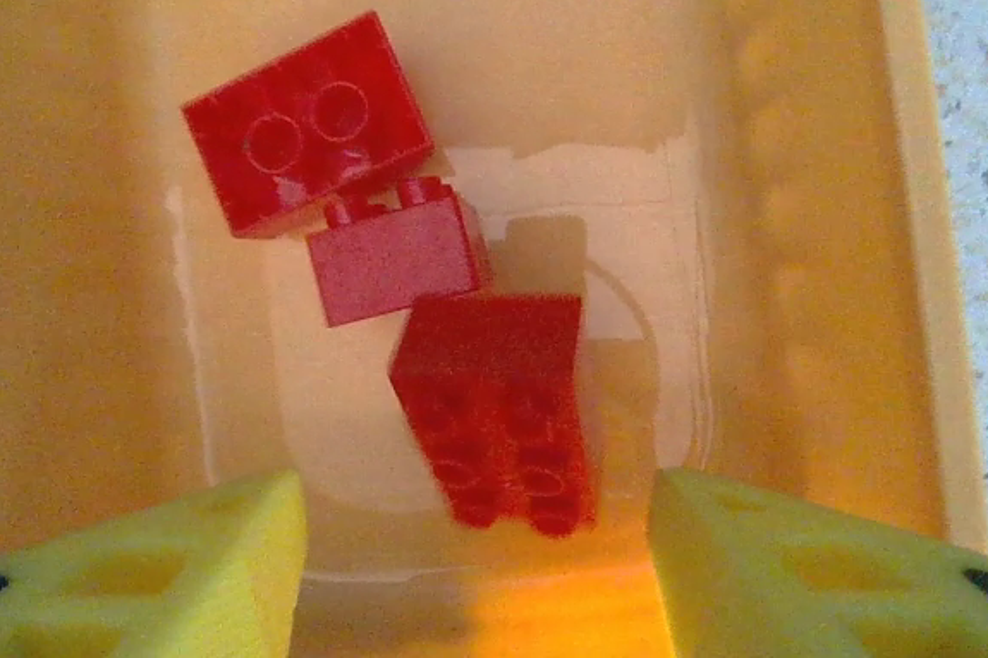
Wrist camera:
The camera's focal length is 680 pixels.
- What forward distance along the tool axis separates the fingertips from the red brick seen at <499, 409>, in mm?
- 18 millimeters
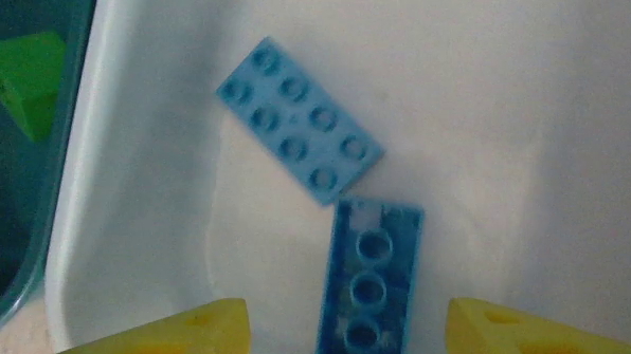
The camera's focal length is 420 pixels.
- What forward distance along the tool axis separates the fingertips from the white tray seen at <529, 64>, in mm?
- 98 millimeters
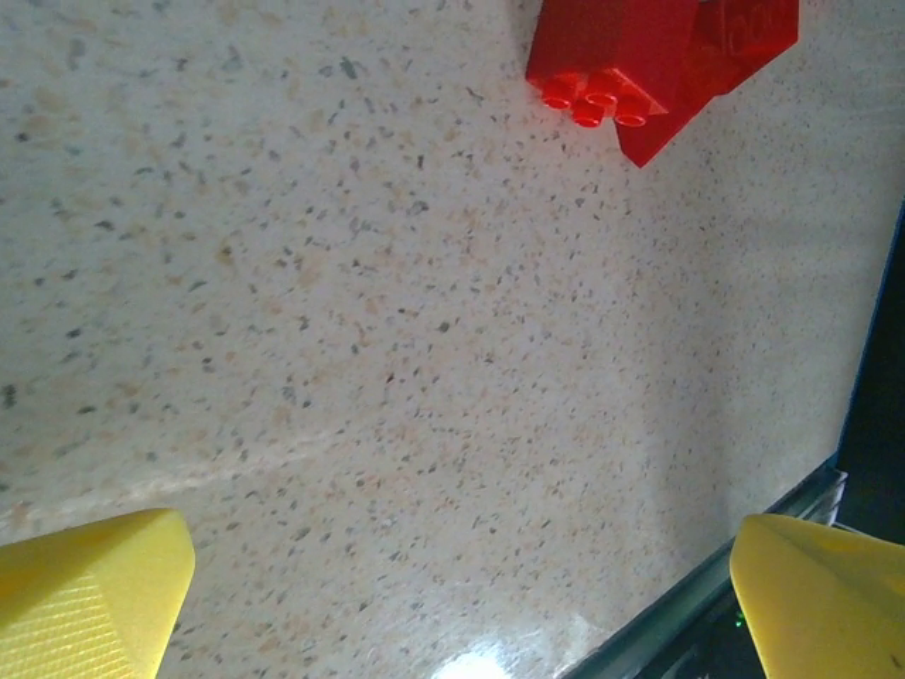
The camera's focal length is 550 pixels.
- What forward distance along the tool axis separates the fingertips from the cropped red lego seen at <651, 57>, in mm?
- 105 millimeters
